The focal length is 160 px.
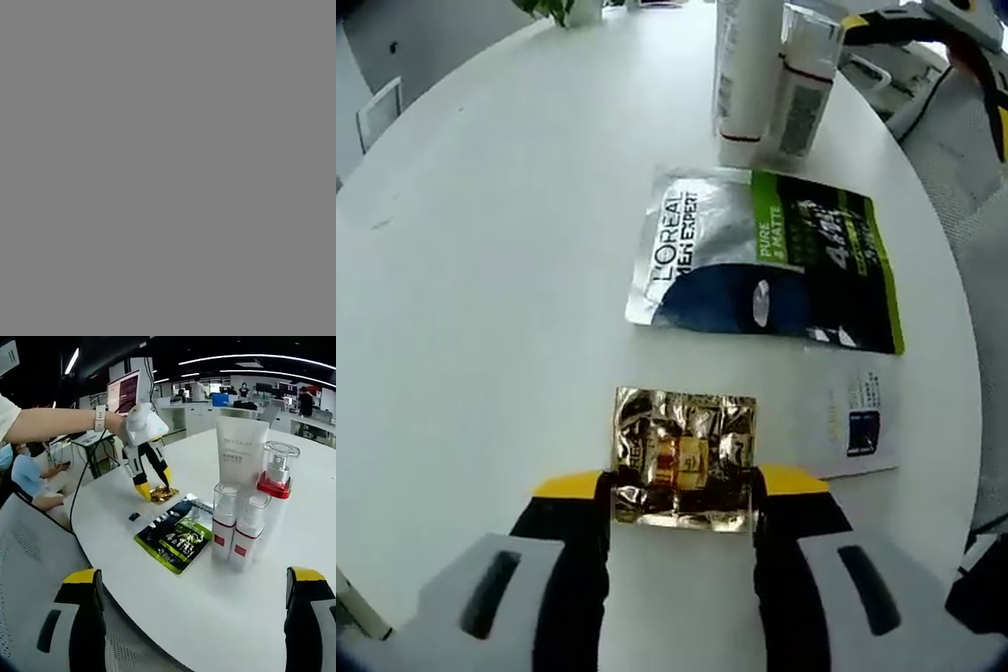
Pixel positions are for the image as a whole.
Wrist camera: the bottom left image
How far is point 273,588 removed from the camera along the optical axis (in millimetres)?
159

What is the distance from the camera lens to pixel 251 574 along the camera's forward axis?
0.19 metres

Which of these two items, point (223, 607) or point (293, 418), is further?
point (293, 418)

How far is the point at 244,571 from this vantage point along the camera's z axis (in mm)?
194

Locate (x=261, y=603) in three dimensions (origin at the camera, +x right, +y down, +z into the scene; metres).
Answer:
(0.112, 0.130, 0.149)

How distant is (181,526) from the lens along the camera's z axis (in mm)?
283

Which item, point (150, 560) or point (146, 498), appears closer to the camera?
point (150, 560)

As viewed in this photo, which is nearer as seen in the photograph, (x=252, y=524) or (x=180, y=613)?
(x=252, y=524)

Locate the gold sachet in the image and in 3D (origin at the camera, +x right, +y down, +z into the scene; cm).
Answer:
(160, 496), at (-1.7, -1.8, 37.4)

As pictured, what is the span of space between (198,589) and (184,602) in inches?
1.08

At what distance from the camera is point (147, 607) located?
0.589 ft

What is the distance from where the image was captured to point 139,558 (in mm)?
248

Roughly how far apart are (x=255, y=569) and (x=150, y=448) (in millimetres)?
317

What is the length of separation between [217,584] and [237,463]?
15.7cm

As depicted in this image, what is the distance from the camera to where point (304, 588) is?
0.182ft

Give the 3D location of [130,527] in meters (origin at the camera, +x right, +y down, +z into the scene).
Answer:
(-0.074, 0.046, 0.308)

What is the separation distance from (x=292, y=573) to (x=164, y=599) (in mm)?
163

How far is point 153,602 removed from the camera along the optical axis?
185mm
